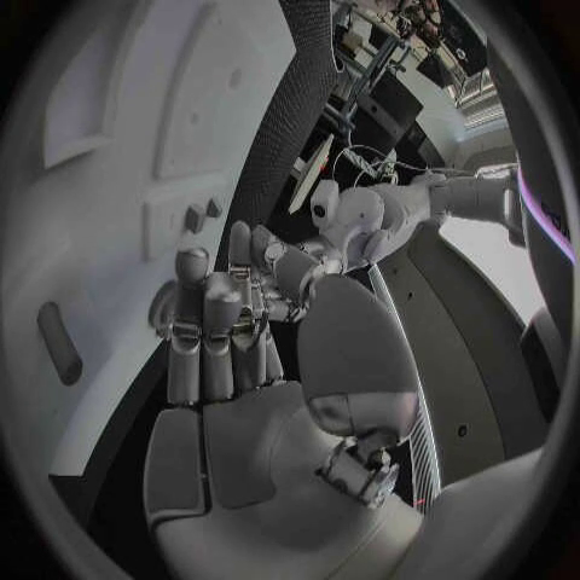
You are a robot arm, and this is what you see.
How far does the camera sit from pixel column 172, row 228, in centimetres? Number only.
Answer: 13.7
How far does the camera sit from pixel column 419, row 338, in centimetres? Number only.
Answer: 157.6
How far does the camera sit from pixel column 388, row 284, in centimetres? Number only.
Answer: 247.2
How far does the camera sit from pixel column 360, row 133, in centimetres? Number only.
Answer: 84.8
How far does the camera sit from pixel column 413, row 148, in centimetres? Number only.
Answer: 191.0
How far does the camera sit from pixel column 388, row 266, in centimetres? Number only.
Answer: 260.0
